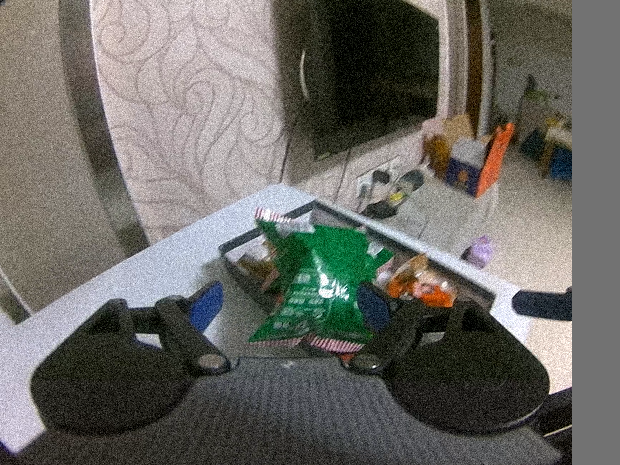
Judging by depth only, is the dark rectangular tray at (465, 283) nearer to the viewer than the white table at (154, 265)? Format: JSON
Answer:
{"value": true}
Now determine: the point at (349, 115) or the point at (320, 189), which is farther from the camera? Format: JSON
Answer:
{"value": "point at (320, 189)"}
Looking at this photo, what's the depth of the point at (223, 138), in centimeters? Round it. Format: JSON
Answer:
{"value_cm": 55}
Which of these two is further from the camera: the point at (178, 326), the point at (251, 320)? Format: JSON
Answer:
{"value": "point at (251, 320)"}
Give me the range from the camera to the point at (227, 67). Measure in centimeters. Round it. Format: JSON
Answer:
{"value_cm": 47}
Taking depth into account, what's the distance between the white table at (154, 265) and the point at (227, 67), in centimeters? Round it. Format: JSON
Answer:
{"value_cm": 40}
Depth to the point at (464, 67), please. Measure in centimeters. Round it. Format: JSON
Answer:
{"value_cm": 123}
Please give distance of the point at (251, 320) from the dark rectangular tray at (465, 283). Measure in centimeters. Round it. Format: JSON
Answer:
{"value_cm": 25}
